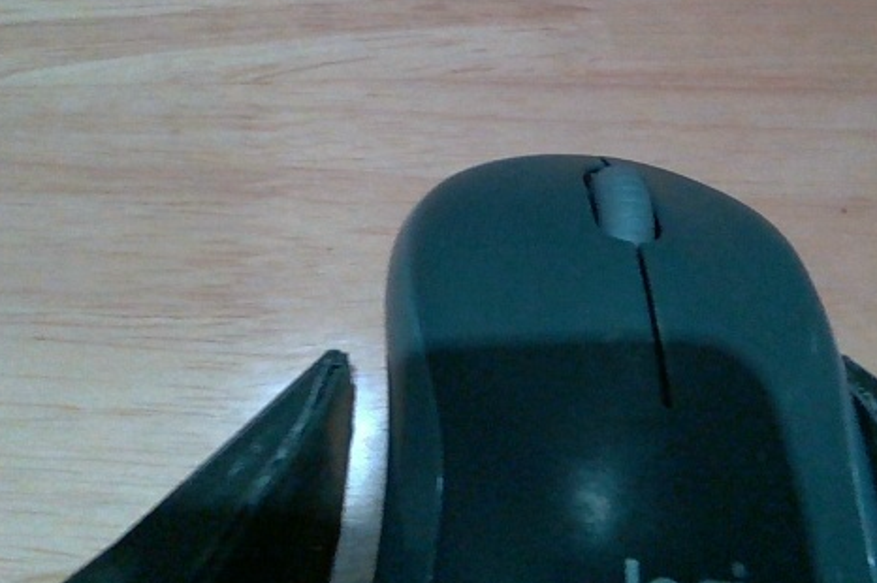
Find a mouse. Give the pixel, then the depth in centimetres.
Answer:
column 620, row 412, 8.0 cm
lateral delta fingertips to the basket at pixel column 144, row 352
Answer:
not in frame
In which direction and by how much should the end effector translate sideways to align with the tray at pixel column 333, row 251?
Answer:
not visible
